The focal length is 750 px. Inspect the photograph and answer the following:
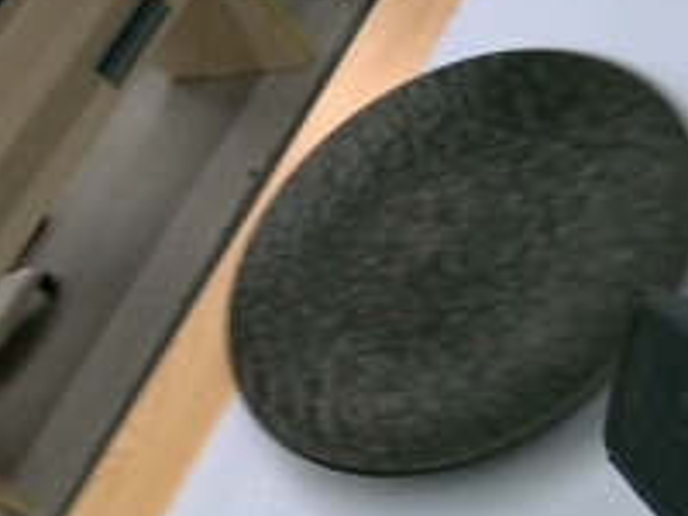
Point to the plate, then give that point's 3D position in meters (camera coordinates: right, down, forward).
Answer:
(466, 259), at (0.049, 0.001, 0.325)

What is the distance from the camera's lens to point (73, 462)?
1356mm

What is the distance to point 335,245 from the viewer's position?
1.187 ft

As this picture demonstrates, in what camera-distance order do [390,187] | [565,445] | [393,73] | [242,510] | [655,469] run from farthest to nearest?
1. [393,73]
2. [390,187]
3. [242,510]
4. [565,445]
5. [655,469]

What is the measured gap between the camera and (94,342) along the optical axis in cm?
154.0

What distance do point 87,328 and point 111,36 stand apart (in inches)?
25.00

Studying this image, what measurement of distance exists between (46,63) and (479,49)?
1.054 meters

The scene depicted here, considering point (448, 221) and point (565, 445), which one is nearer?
point (565, 445)

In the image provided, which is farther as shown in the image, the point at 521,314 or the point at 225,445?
the point at 225,445

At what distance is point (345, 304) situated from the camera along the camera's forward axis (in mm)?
341

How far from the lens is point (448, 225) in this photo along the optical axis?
33.9 cm

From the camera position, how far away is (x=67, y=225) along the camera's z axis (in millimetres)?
1903

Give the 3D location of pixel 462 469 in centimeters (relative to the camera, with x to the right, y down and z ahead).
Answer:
(4.2, 7.8, 28.3)

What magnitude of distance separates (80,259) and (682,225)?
5.513ft

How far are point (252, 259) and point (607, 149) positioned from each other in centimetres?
16.5

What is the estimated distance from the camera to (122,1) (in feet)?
4.434

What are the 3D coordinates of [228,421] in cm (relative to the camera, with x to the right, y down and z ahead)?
(-5.6, 8.0, 35.8)

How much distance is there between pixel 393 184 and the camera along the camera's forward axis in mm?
365
